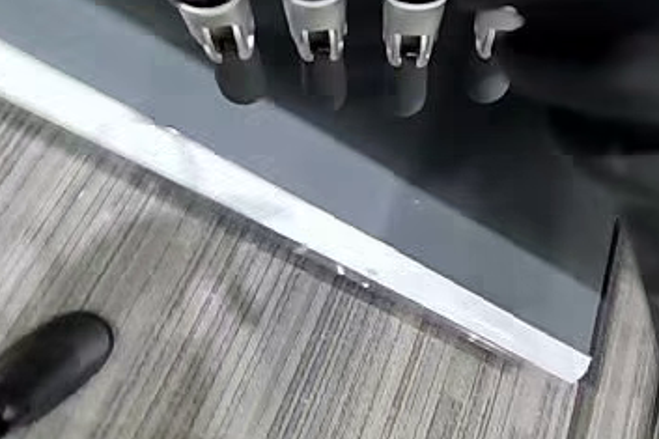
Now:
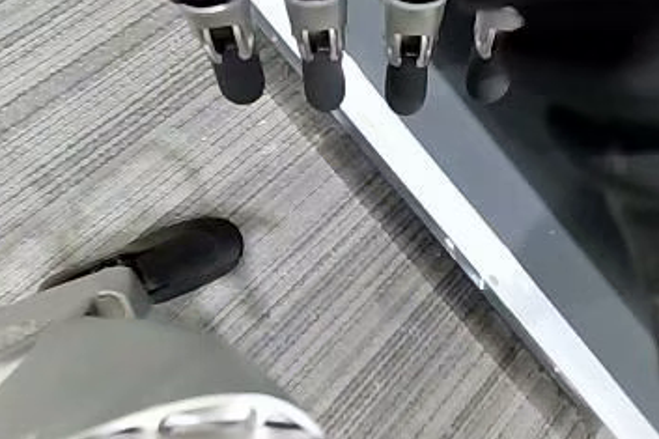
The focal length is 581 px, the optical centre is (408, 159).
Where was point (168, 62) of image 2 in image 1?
out of view
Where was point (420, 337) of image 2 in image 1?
[334, 336]
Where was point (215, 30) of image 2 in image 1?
on the gripper
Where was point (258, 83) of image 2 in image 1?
on the gripper
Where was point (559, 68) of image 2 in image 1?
on the gripper
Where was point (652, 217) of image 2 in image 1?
on the gripper
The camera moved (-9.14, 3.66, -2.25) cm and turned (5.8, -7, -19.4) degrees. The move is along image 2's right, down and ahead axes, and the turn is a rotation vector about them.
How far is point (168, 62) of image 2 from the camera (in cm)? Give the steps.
Match in image 1: out of view, so can't triangulate
Depth ≈ 58.4 cm
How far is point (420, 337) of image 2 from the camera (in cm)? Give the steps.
Match in image 1: (334, 336)
Lens distortion: small
Without the rotation = (334, 336) rotated by (-5.8, 7, 19.4) degrees = (337, 374)
Disparity in x = 337 - 420 = -83 px
Pixels from centre = 337 - 408 = -71 px
Depth = (focal length × move right - pixels from centre × move ahead) / disparity = (581 × (-9.14) - (-71) × (-2.25)) / (-83) = (-5310.34 - 159.75) / (-83) = -5470.09 / (-83) = 65.9 cm
